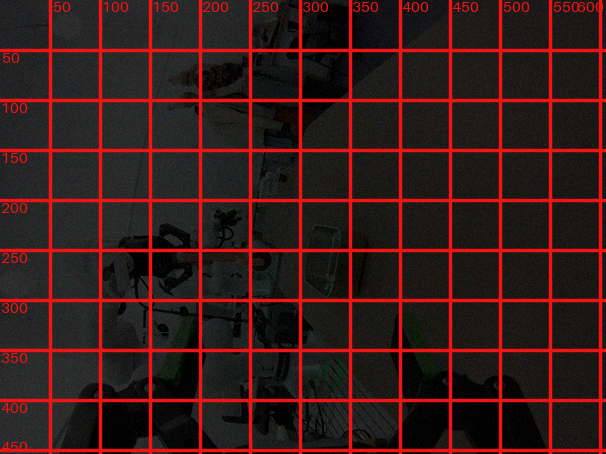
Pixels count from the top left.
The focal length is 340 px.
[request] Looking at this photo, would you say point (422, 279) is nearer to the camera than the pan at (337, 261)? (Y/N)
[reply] Y
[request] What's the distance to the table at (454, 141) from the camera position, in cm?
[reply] About 39.2 centimetres
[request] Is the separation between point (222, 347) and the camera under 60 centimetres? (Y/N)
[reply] N
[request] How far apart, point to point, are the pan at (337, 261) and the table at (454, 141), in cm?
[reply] About 26.9 centimetres
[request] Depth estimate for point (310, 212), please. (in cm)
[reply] About 98.2 centimetres
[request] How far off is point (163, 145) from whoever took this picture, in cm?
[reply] About 409.8 centimetres
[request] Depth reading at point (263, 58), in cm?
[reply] About 368.9 centimetres
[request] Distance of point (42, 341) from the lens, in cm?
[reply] About 364.8 centimetres
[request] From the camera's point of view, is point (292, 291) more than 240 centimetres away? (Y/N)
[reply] N
